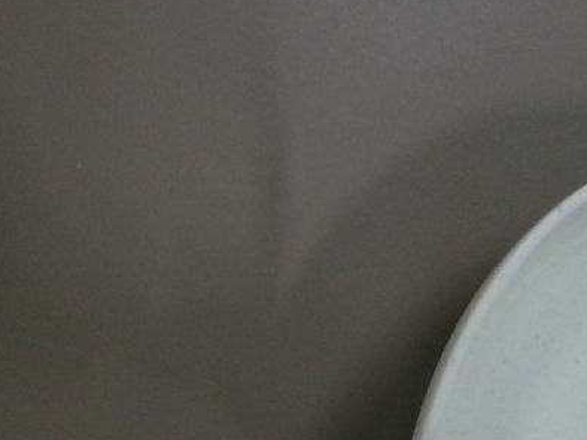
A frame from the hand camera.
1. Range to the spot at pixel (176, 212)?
From where the picture was taken, the spot at pixel (176, 212) is about 6.9 in away.
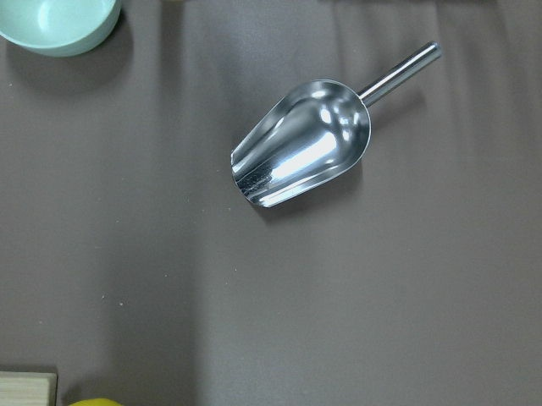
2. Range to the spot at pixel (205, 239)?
From where the picture was taken, the spot at pixel (205, 239) is about 15.7 in away.
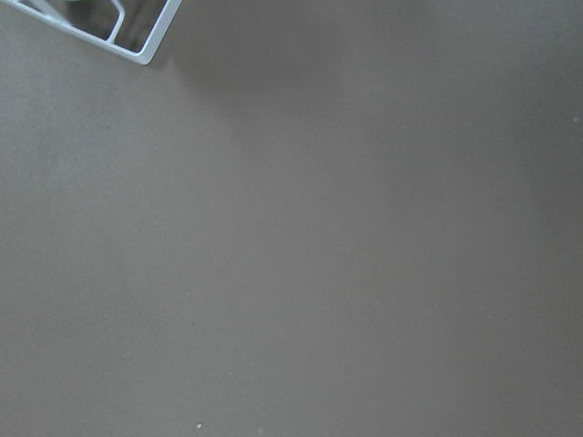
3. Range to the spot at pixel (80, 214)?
From where the picture was taken, the spot at pixel (80, 214) is about 13.3 in away.
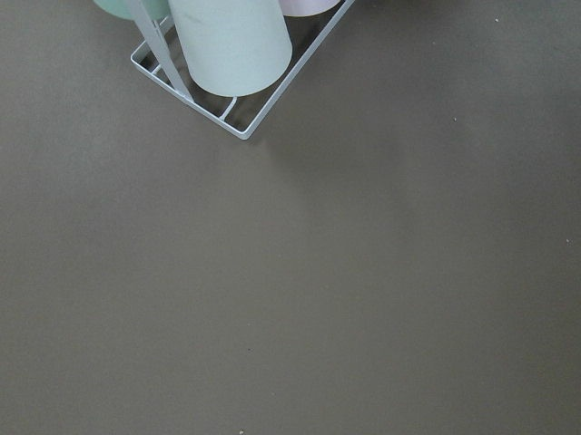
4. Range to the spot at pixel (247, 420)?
From where the picture was taken, the spot at pixel (247, 420) is about 13.3 in away.
